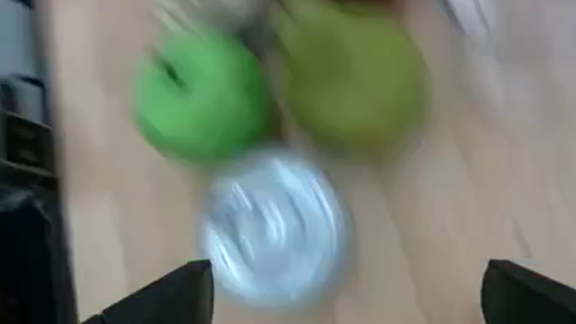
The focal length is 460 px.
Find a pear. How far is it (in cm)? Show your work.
Pixel: (350, 70)
Edges: (351, 3), (351, 152)
Size in pixels = 152 - 3 = 149 px
Actual size: about 7.5 cm
Depth = focal length * actual size / size in pixels = 460 * 7.5 / 149 = 23.2 cm
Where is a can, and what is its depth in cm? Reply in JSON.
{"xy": [270, 230], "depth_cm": 25.1}
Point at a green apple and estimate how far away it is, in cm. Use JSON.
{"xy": [201, 91], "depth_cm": 24.5}
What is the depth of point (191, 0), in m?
0.345
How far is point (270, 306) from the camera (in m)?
0.283
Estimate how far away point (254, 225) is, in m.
0.255
